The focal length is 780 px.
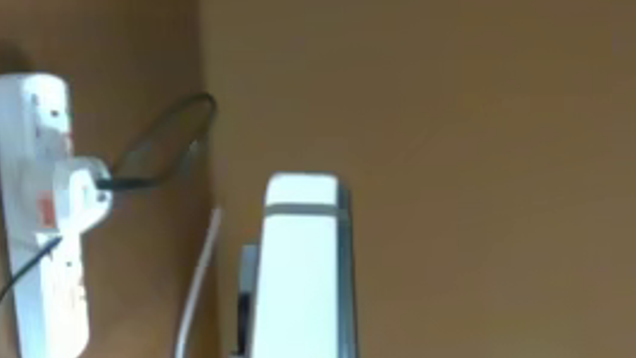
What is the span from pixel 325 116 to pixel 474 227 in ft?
0.674

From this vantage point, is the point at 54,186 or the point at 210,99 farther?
the point at 210,99

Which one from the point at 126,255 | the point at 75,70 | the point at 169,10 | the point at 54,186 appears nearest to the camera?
the point at 54,186

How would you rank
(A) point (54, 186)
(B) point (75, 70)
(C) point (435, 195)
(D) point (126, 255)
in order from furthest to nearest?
(C) point (435, 195) → (D) point (126, 255) → (B) point (75, 70) → (A) point (54, 186)

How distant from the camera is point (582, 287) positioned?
0.842 meters

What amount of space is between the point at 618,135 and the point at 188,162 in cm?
45.4

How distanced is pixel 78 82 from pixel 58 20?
52mm

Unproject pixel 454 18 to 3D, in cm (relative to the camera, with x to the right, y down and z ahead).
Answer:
(14.4, -16.8, 83.8)

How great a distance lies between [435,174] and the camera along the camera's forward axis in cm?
86.1

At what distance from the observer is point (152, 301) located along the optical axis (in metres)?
0.761

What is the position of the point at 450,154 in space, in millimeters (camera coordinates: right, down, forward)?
(143, -25, 855)

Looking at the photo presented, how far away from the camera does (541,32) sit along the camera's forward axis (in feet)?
2.692

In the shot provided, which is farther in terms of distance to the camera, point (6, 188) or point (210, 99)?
point (210, 99)

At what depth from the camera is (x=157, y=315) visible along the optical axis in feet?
2.540

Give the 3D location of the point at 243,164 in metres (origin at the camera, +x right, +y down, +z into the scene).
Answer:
(-0.087, -0.016, 0.914)

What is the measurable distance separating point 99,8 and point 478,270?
1.579ft

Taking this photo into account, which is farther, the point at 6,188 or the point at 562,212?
the point at 562,212

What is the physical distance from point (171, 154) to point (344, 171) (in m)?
0.197

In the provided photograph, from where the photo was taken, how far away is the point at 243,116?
2.975ft

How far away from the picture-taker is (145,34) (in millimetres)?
750

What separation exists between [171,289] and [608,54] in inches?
20.10

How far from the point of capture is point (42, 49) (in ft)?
1.877

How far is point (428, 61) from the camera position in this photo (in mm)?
850
